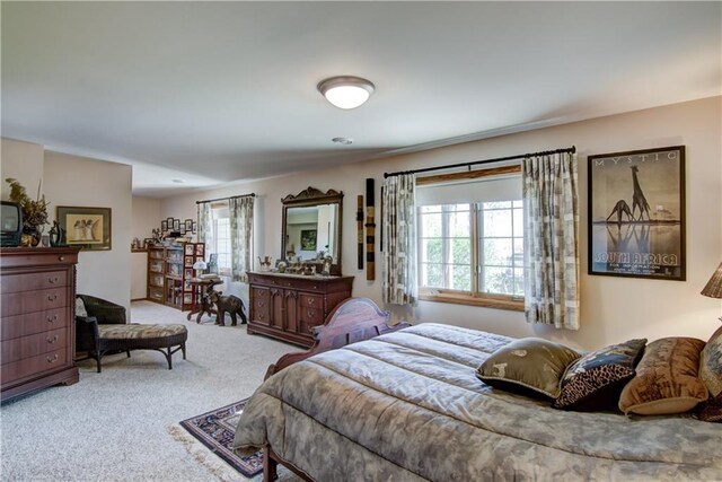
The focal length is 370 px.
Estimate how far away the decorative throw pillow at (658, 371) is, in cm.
141.0
